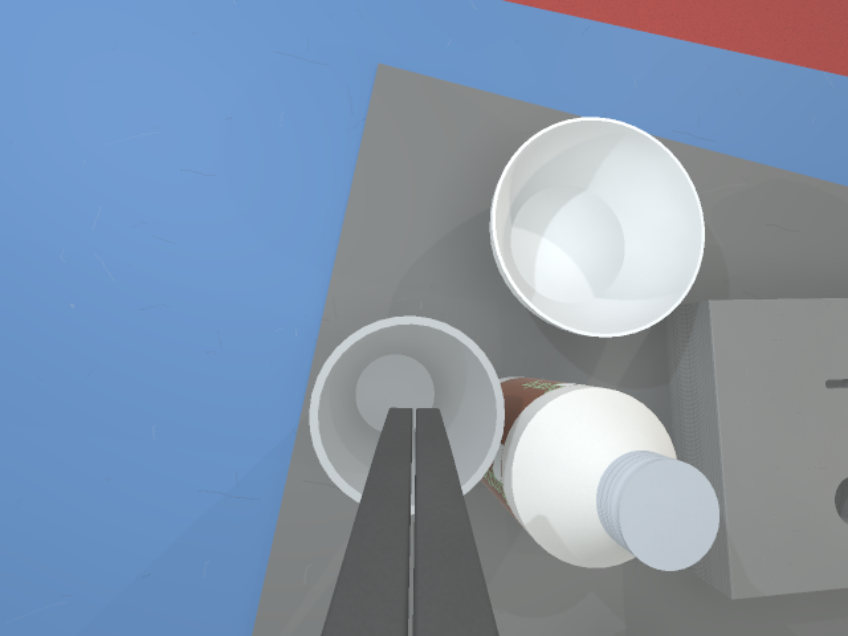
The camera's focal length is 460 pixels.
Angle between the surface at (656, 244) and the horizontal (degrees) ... 56
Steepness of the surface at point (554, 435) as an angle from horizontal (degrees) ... 54
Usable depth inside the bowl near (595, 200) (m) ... 0.038
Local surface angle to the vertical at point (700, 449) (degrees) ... 0
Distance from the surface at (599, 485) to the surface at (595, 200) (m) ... 0.189
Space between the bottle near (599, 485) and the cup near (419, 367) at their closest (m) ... 0.005
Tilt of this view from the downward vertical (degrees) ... 8
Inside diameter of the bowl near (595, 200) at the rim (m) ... 0.110
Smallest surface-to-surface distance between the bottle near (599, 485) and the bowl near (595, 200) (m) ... 0.026
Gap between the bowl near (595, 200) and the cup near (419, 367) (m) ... 0.047
